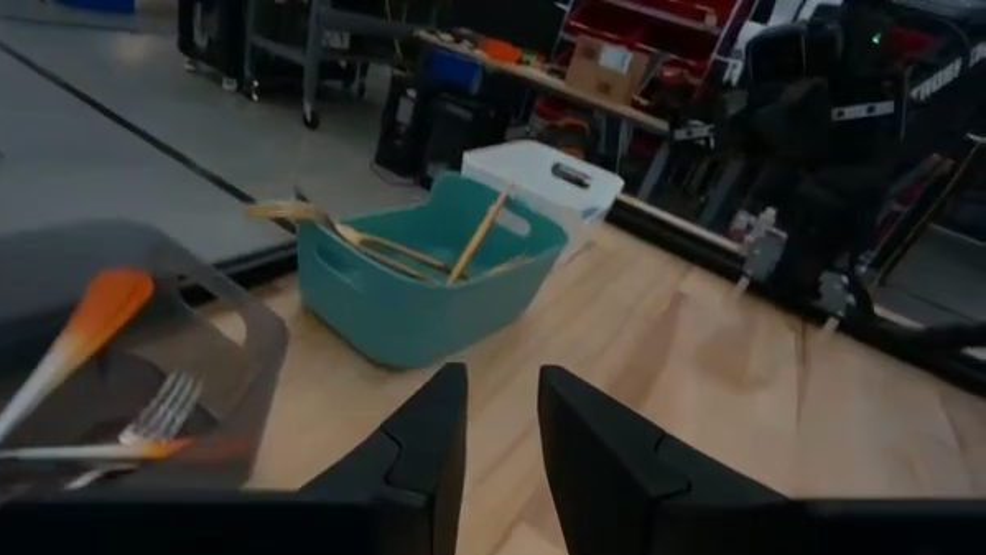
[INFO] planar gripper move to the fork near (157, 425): 16 centimetres left, 9 centimetres down
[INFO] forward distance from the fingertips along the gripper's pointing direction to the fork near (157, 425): 13 centimetres
